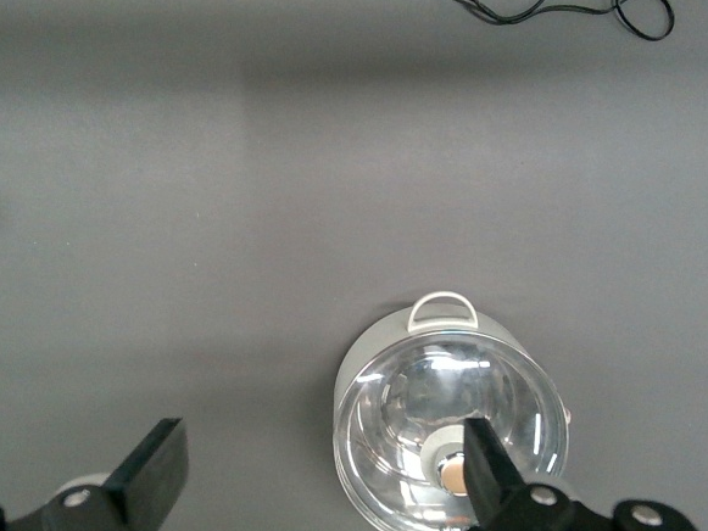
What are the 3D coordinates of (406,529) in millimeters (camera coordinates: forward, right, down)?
(496, 55, 280)

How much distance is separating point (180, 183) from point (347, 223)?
0.21 meters

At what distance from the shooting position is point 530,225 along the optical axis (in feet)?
1.92

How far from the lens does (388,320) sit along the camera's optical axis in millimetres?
561

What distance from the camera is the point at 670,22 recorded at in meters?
0.56

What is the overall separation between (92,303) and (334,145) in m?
0.37

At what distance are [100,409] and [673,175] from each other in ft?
2.58

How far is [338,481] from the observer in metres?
0.63

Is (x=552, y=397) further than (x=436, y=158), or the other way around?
(x=436, y=158)

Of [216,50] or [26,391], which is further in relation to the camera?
[26,391]

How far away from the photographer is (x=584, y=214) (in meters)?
0.58

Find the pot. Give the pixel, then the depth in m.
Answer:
(447, 450), 0.438 m

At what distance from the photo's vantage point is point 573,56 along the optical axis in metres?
0.56

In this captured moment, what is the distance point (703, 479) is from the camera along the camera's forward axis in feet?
2.05

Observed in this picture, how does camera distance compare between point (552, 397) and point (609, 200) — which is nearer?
point (552, 397)

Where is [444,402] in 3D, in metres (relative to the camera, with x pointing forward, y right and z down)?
(0.595, 0.114, 0.173)

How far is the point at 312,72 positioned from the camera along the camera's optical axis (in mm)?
565

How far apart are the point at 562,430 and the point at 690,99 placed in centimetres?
42.3
